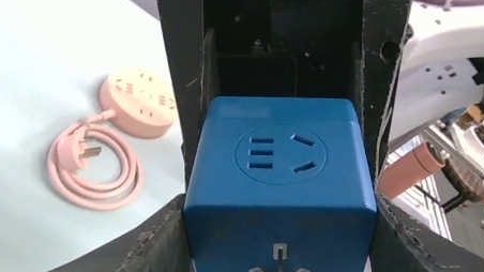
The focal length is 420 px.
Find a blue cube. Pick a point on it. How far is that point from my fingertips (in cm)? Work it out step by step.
Where the fingertips would meet: pixel (281, 205), depth ≈ 14.9 cm
Blue cube: pixel (281, 178), depth ≈ 13.0 cm
Forward = object depth − fingertip depth = 13.0 − 14.9 = -1.9 cm
Right of the fingertips ≈ 0.0 cm
Down from the fingertips ≈ -1.1 cm
Total distance = √(forward² + right² + down²) = √((-1.9)² + 0.0² + (-1.1)²) = 2.2 cm
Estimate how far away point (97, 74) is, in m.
0.55
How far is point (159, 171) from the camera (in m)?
0.53
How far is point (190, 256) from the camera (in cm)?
13.3
